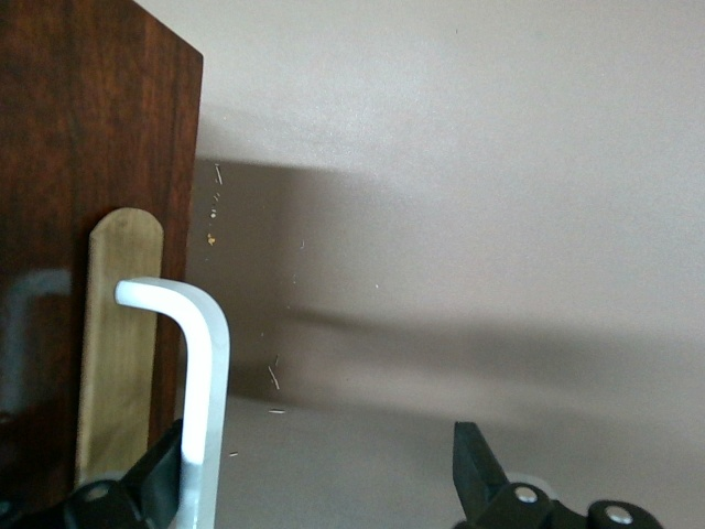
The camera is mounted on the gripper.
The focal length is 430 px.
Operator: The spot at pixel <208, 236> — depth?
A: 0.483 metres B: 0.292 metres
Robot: B
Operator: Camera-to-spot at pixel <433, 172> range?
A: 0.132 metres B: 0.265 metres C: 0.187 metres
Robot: B
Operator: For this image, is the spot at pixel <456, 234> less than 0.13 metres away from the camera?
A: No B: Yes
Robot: A
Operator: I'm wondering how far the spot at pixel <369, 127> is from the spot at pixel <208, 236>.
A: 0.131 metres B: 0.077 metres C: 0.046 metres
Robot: A
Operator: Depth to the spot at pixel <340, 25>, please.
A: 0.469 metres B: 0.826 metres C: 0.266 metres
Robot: C
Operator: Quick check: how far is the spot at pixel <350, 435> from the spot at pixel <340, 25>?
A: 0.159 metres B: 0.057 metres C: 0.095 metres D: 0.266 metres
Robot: D
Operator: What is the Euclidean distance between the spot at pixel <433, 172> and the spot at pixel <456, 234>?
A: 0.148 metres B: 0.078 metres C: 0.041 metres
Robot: C
